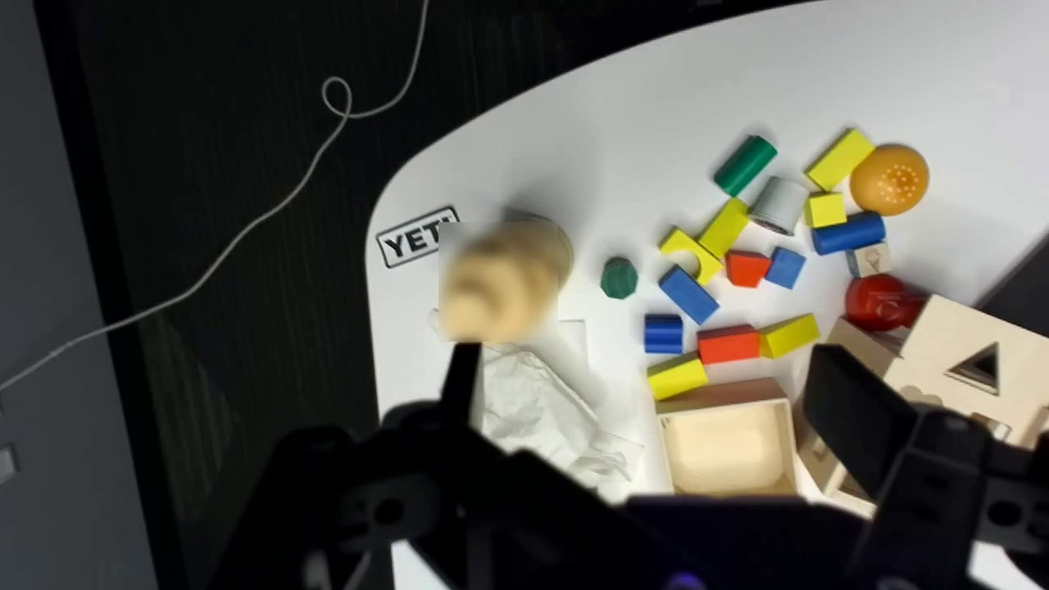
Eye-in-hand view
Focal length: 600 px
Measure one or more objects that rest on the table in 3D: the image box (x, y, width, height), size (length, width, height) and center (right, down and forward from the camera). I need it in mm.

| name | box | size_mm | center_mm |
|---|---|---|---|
| blue block | [812, 211, 74, 45] | [64, 30, 26] | [320, -61, 600] |
| green cylinder block | [714, 135, 63, 62] | [61, 29, 21] | [221, -131, 607] |
| yellow block | [698, 197, 51, 62] | [58, 31, 16] | [209, -71, 624] |
| red block | [697, 325, 63, 40] | [60, 34, 23] | [216, 52, 644] |
| blue block | [644, 315, 39, 40] | [39, 33, 30] | [150, 40, 650] |

